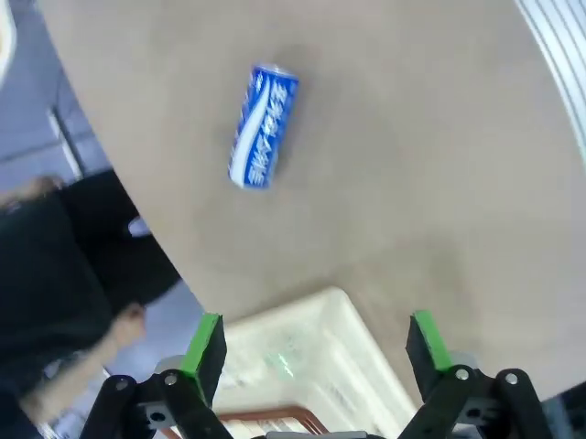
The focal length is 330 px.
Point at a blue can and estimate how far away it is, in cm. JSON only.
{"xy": [271, 91], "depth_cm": 31.7}
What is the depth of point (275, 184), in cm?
40.9
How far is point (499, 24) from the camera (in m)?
0.259
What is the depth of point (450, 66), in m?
0.297
